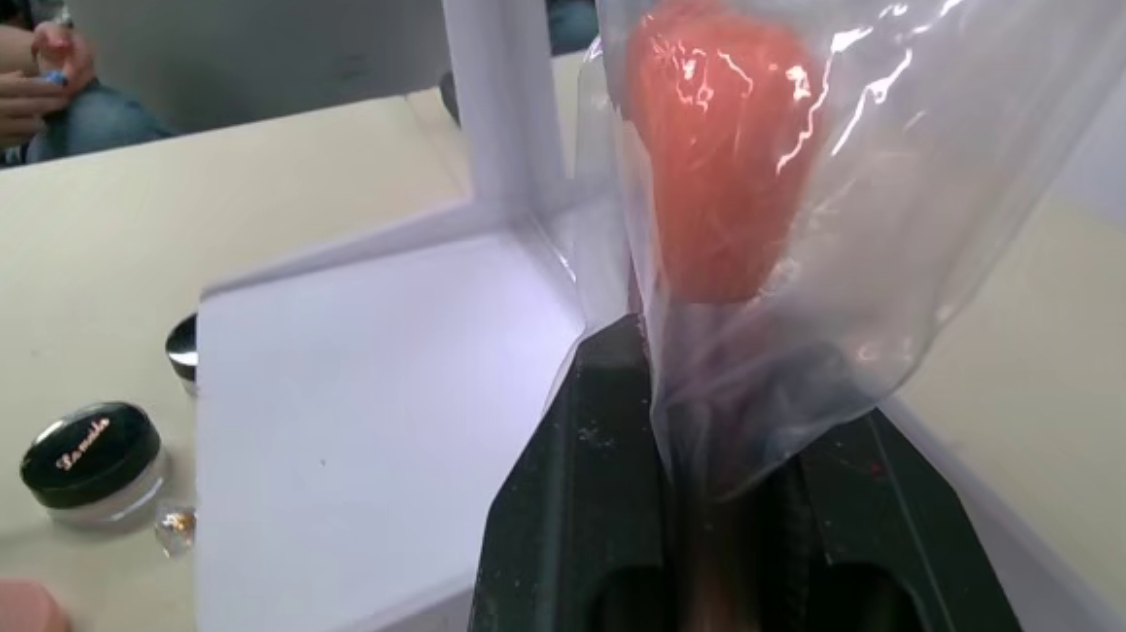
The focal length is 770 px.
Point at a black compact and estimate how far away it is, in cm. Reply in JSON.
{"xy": [92, 454], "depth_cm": 33.2}
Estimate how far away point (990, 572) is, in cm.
5.9
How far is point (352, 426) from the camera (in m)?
0.223
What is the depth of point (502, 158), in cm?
29.5
